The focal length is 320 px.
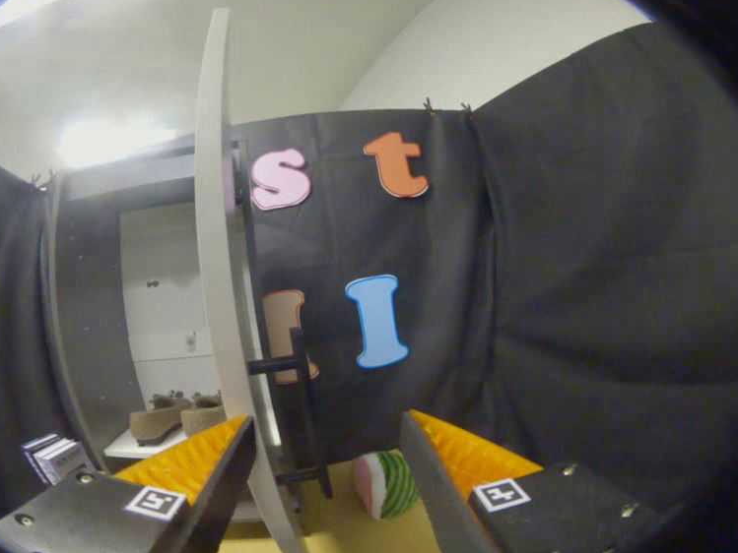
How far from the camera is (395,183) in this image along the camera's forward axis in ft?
3.144

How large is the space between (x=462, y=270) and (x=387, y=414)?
548mm

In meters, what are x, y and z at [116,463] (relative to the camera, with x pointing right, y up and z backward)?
(-0.475, -0.418, -0.372)

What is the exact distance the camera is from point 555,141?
71.9 cm

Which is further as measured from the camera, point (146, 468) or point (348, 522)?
point (348, 522)

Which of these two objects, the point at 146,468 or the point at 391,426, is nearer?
the point at 146,468

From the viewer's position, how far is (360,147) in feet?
3.201

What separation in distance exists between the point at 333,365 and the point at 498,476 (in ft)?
2.820

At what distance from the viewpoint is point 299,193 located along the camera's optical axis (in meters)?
0.932

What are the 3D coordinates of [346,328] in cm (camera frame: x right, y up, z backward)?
(-6.3, -17.0, -91.3)

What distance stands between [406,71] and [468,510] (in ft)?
6.117

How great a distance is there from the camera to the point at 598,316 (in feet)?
2.120

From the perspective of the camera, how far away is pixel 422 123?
3.301 feet

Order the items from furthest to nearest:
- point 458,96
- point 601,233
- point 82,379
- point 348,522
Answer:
1. point 458,96
2. point 601,233
3. point 348,522
4. point 82,379

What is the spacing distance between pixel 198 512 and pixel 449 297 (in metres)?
0.918

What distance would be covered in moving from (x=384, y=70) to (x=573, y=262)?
1.649 m

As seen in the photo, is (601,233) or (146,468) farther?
(601,233)

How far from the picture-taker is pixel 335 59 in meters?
1.632

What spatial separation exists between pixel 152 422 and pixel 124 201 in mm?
529

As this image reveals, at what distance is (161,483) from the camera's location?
0.068 metres

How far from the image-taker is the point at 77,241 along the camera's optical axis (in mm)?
431

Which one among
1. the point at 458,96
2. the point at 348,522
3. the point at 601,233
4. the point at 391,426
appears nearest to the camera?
the point at 348,522

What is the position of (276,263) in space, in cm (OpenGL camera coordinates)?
(-26.6, 4.6, -90.4)
